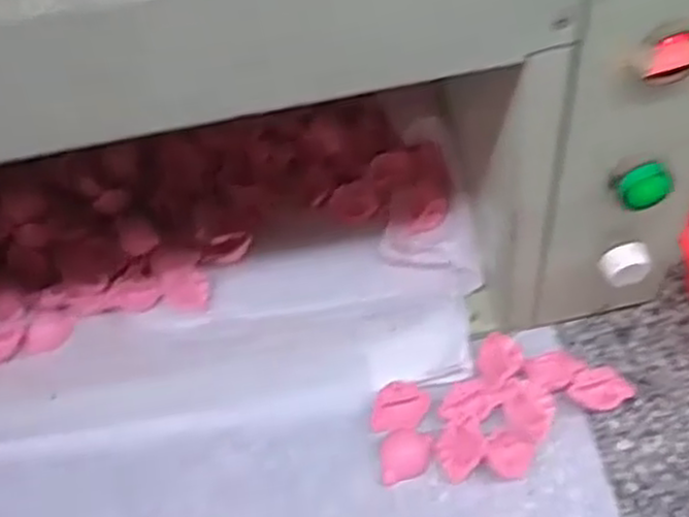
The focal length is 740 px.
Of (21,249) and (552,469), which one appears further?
(21,249)

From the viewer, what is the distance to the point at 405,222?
504 mm

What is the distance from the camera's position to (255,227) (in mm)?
527

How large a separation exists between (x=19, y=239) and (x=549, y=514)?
38.5 cm

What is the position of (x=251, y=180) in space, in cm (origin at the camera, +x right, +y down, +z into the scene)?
(-6.8, -5.8, 54.4)

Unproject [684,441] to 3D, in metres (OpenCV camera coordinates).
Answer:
(0.200, 0.106, 0.434)

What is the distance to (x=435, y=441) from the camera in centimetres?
44.5

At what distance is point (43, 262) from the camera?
515 millimetres

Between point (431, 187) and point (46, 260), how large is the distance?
0.880 ft

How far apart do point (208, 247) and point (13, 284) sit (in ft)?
0.442

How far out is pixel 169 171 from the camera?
0.528 metres

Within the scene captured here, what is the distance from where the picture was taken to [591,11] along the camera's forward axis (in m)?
0.288

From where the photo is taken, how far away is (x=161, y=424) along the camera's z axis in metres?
0.462

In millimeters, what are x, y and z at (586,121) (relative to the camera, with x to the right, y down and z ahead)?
(113, -64, 339)

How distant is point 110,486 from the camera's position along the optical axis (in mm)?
449

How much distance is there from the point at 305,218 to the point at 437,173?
9.9 cm

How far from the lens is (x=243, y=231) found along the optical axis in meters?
0.518

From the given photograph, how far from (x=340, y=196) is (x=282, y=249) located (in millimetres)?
57

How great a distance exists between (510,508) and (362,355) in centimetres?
12.3
